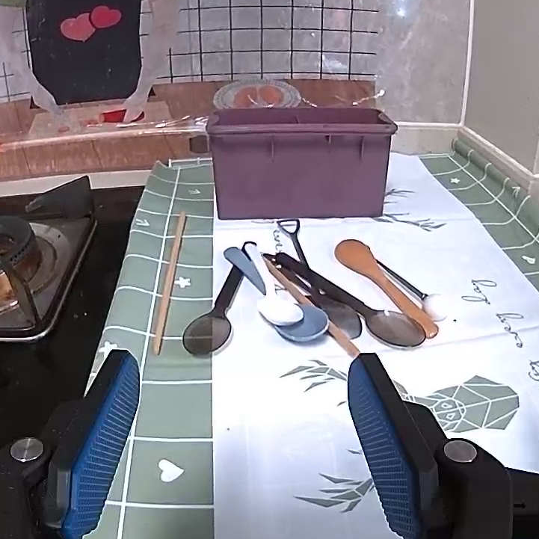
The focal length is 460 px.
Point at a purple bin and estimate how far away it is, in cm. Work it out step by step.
Position in the image: (300, 167)
Edges: (213, 164), (387, 162)
Apparent size = sqrt((387 - 213)^2 + (164 - 162)^2) = 174 px
True size ≈ 18.2 cm
Depth = focal length * true size / apparent size = 460 * 18.2 / 174 = 48.1 cm
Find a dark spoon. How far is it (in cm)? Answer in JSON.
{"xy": [211, 327], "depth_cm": 34.5}
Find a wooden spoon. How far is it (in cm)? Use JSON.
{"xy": [378, 275], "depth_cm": 39.5}
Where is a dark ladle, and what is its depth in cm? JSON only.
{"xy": [393, 327], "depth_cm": 33.6}
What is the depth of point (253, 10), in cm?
55.1
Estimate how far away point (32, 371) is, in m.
0.297
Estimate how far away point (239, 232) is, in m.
0.470
